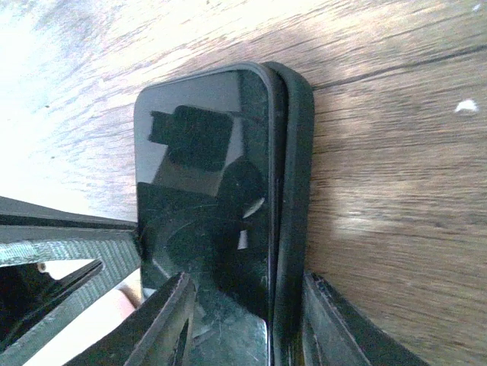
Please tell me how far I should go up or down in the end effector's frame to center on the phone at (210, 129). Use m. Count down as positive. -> -0.047
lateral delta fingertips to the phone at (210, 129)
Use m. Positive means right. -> -0.012
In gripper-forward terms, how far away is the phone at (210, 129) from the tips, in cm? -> 2.2
